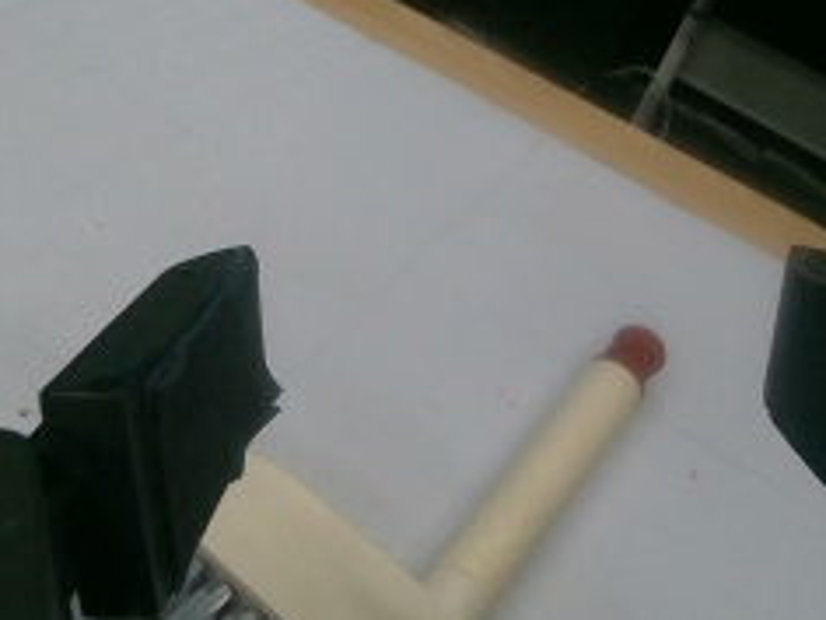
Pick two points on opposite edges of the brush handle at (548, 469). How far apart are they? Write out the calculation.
True span ≈ 2.1 cm
Edges: (525, 452), (575, 490)
Apparent span = √((575 − 525)² + (490 − 452)²) = 63 px
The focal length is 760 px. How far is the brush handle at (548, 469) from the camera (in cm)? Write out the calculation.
Distance = focal length × true span ÷ apparent span = 760 × 2.1 ÷ 63 = 25.3 cm
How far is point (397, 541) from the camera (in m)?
0.23
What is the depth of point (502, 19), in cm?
190.6
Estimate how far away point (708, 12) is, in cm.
153.4
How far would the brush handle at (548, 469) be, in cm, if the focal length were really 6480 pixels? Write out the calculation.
Distance = focal length × true span ÷ apparent span = 6480 × 2.1 ÷ 63 = 216.0 cm
